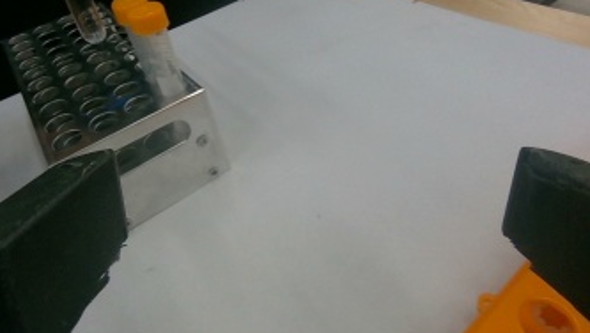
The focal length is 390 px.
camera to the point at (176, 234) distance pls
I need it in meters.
0.26 m from the camera.
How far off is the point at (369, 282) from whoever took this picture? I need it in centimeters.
The point at (369, 282) sits about 22 cm away.
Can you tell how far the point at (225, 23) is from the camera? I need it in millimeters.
It's 483 mm away.
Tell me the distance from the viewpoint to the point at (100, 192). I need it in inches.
Depth: 3 in.
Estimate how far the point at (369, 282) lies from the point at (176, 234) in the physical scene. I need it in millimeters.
Around 130 mm, point to point.
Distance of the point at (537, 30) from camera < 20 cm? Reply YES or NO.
NO.
